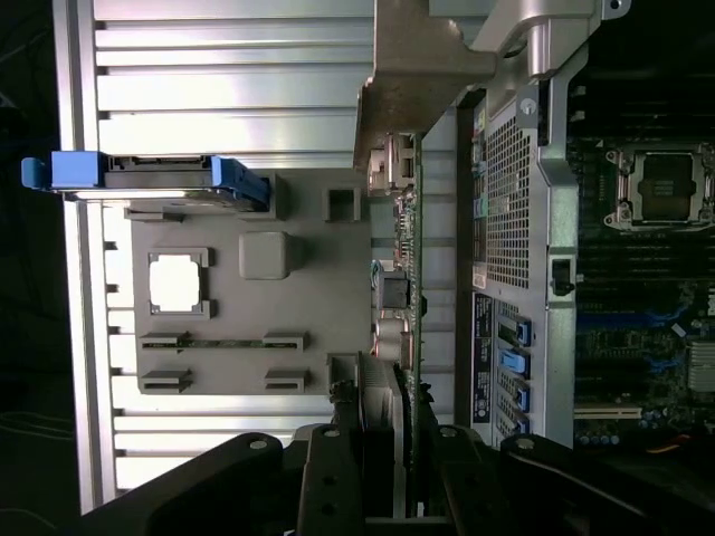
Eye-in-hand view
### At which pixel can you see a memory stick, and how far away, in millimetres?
(223, 343), 393 mm

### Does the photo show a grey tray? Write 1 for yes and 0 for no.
1

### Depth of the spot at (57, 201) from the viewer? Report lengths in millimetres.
About 1275 mm.

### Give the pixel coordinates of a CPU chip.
(179, 281)

